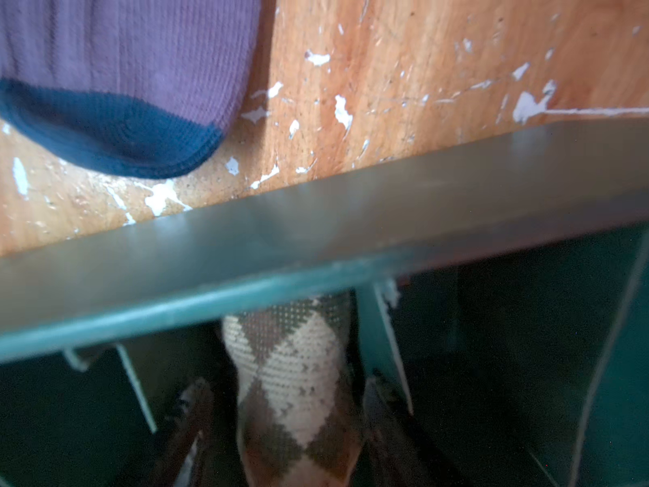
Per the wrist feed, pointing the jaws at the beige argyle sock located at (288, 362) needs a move up.
